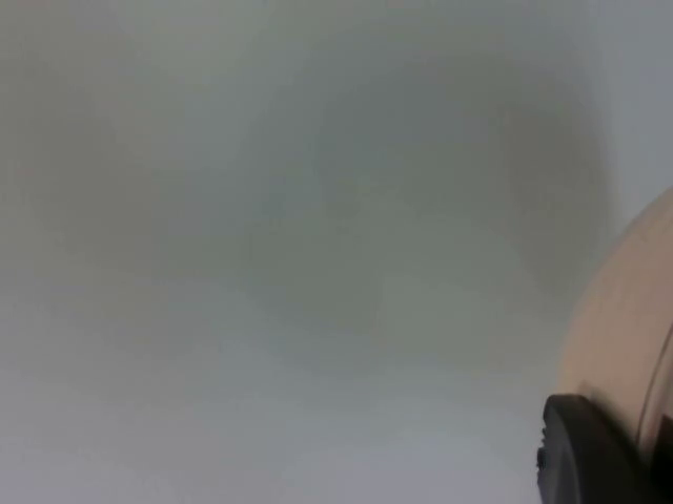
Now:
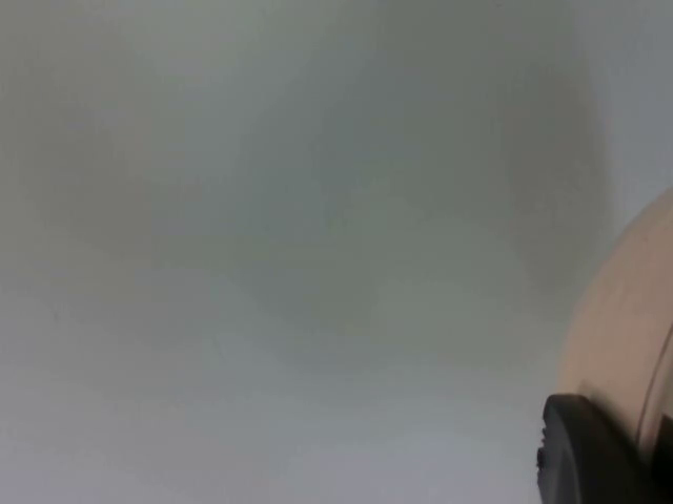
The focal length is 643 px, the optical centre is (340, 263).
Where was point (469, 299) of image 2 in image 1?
[469, 290]
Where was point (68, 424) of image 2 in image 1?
[67, 415]
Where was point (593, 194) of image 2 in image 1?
[594, 184]
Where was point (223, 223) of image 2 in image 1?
[222, 213]
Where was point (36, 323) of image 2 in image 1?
[34, 314]
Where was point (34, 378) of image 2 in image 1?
[32, 369]
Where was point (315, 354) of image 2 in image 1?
[315, 345]
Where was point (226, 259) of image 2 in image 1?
[225, 250]
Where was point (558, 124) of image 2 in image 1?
[560, 113]
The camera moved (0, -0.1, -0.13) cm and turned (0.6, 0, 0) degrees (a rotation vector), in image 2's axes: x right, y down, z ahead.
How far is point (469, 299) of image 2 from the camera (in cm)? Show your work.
In image 1: (469, 290)
Lens distortion: small
With the camera's turn undone = (469, 290) rotated by (-0.6, 0, 0) degrees = (469, 297)
Disparity in y = 297 − 299 = -2 px, too small to triangulate
Depth by eye ≈ 24.9 cm
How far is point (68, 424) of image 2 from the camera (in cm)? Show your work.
In image 1: (67, 415)
Lens distortion: small
With the camera's turn undone = (67, 415) rotated by (-0.6, 0, 0) degrees = (66, 422)
Disparity in x = 66 − 68 = -2 px, too small to triangulate
Depth by eye ≈ 22.0 cm
